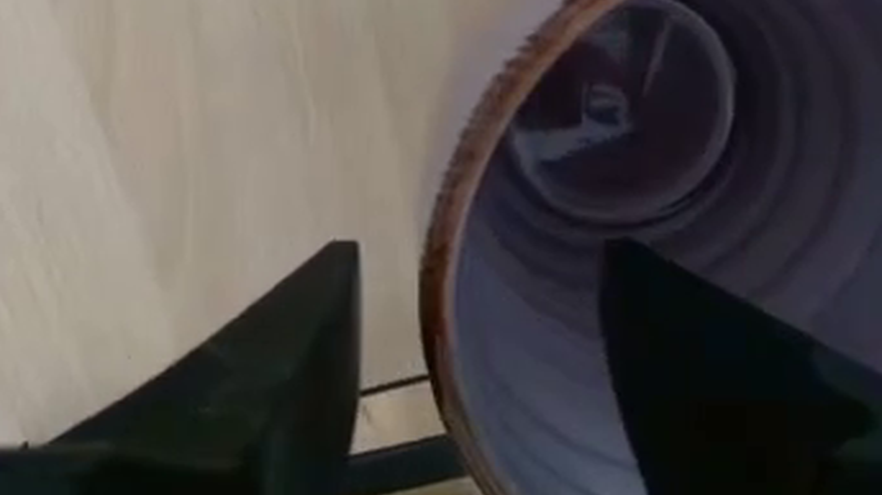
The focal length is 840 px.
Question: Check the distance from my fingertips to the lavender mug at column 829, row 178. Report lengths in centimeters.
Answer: 8.0cm.

